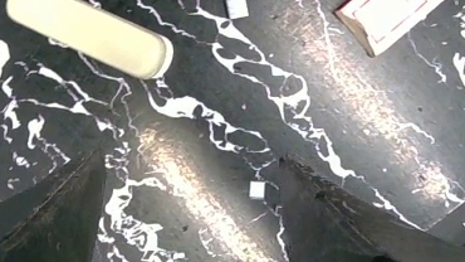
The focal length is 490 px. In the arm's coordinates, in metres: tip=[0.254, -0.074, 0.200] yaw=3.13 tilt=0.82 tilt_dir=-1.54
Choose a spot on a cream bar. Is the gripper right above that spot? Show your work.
Cream bar: pixel (89, 29)
Spot straight below the gripper: (203, 113)
Gap right in the image: about -0.068 m
Gap up in the image: about 0.052 m
Image right, in the arm's axes = (cos(yaw), sin(yaw)) = (cos(3.13), sin(3.13)) = (-1.000, 0.012)
Image up, in the arm's axes = (-sin(yaw), cos(yaw)) = (-0.012, -1.000)
Move = gap right * image right + gap up * image up = -0.068 * (-1.000, 0.012) + 0.052 * (-0.012, -1.000) = (0.067, -0.053) m
Goal = tip + move = (0.254, -0.074) + (0.067, -0.053) = (0.321, -0.127) m
Distance to move = sqrt(0.067^2 + (-0.053)^2) = 0.085 m
Lined up (within 0.02 m)? 0.085 >= 0.02, so no
